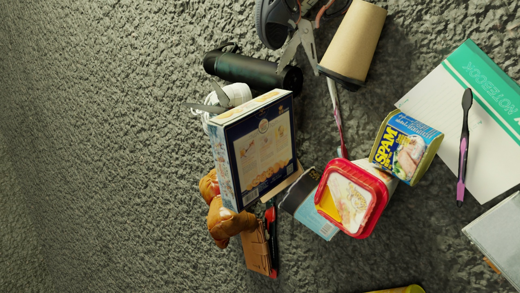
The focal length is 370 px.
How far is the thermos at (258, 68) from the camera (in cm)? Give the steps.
Edge pixels: (206, 53), (301, 90)
Real size across the view ~ 22.2 cm
Size in pixels = sqrt((301 - 206)**2 + (90 - 53)**2) = 102 px
Depth = focal length * real size / size in pixels = 370 * 22.2 / 102 = 80.5 cm
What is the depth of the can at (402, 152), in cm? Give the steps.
Edge pixels: (378, 132), (432, 161)
Real size across the view ~ 10.1 cm
Size in pixels = sqrt((432 - 378)**2 + (161 - 132)**2) = 61 px
Depth = focal length * real size / size in pixels = 370 * 10.1 / 61 = 61.3 cm
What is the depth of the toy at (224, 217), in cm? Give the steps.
Edge pixels: (203, 177), (250, 232)
Real size across the view ~ 17.6 cm
Size in pixels = sqrt((250 - 203)**2 + (232 - 177)**2) = 72 px
Depth = focal length * real size / size in pixels = 370 * 17.6 / 72 = 90.4 cm
